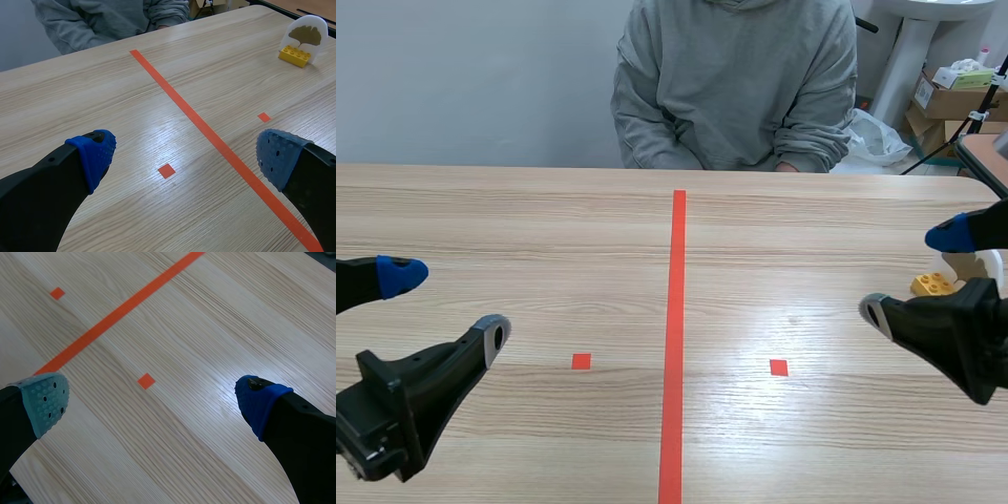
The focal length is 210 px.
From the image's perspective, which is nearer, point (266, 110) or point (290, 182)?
point (290, 182)

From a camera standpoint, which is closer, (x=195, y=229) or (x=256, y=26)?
(x=195, y=229)

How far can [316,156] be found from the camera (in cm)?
7.8

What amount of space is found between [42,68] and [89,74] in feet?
0.373

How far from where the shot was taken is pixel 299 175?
0.282ft

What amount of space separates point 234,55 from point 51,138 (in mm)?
449

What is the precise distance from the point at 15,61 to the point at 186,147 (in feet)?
3.533

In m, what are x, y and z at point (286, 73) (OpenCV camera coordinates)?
(0.275, -0.135, 0.481)

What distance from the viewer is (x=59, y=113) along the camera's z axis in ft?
1.245

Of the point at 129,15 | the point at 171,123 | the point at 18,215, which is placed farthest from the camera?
the point at 129,15

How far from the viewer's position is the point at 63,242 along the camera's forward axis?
0.249 meters

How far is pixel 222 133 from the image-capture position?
36.1cm

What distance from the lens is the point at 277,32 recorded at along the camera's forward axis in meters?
0.605

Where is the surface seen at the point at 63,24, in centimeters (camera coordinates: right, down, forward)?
(-32.1, -32.0, 61.8)

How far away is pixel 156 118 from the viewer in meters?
0.377

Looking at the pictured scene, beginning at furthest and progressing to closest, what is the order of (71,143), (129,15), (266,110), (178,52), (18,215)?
(129,15) > (178,52) > (266,110) > (71,143) > (18,215)

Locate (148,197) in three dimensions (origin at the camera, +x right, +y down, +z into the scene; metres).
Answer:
(-0.029, 0.094, 0.287)

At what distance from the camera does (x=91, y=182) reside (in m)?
0.100

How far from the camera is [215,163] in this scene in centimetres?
32.4

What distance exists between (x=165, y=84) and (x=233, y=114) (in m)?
0.154

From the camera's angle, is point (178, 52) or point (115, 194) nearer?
point (115, 194)

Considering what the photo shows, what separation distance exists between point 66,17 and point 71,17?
0.040 ft

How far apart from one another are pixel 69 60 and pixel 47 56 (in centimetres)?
71.2
